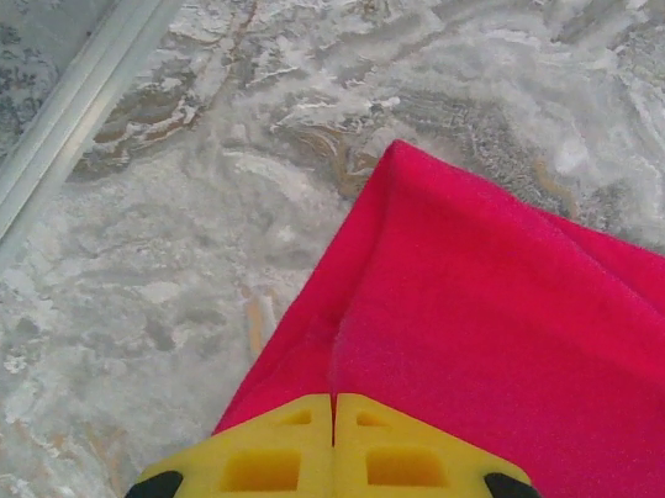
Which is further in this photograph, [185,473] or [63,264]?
[63,264]

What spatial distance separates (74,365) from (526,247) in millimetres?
174

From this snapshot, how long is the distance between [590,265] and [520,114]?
6.6cm

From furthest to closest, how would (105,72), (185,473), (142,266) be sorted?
(105,72), (142,266), (185,473)

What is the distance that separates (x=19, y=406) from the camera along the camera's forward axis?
7.28 inches

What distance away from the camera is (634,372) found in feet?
0.523

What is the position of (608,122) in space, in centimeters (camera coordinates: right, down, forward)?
(10.7, -4.9, 18.6)

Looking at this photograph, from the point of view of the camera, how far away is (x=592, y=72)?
19.1 centimetres

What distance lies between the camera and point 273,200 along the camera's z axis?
0.193 meters

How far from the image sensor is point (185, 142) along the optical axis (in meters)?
0.202

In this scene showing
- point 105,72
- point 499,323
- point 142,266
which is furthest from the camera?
point 105,72

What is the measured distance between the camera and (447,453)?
0.069 m

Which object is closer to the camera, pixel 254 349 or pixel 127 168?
pixel 254 349

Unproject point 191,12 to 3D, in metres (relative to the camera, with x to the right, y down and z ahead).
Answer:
(-0.064, -0.107, 0.216)

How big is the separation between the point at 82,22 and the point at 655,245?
297 mm

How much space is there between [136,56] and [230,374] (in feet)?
0.481

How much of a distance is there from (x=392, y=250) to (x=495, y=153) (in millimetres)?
57

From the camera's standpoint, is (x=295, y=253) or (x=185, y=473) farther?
(x=295, y=253)

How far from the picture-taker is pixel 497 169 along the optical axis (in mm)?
187

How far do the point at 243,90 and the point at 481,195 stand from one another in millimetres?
108

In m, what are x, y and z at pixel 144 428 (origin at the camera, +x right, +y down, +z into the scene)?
(-0.070, 0.067, 0.179)

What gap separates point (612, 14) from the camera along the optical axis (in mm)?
196

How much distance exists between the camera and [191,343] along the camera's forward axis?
0.603 feet
